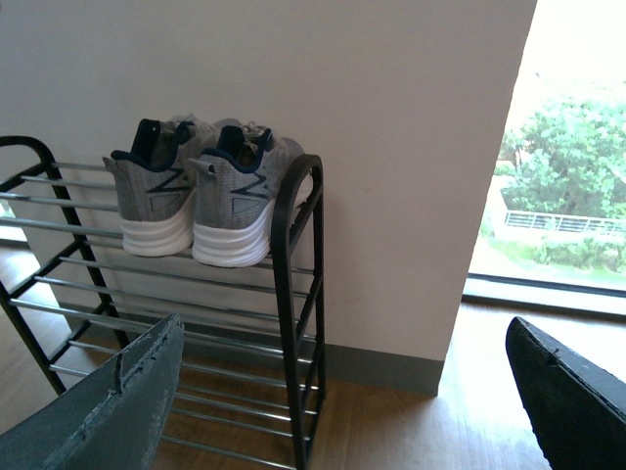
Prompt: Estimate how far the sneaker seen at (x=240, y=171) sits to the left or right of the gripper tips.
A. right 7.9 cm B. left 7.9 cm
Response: B.

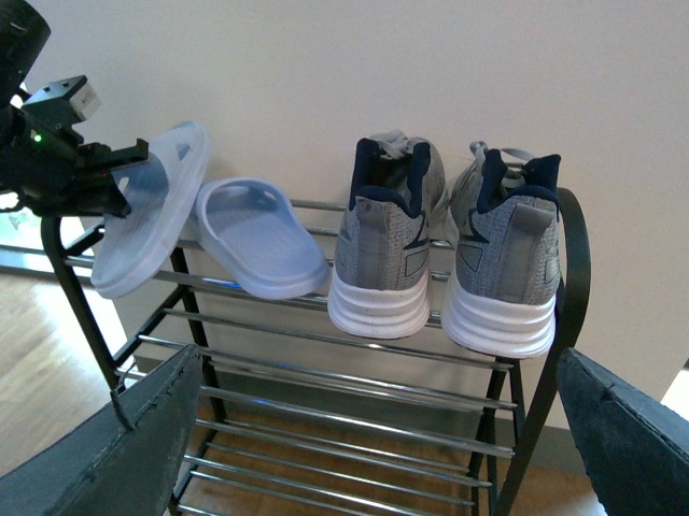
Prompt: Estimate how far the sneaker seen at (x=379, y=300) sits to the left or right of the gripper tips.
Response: Right 1.7 cm.

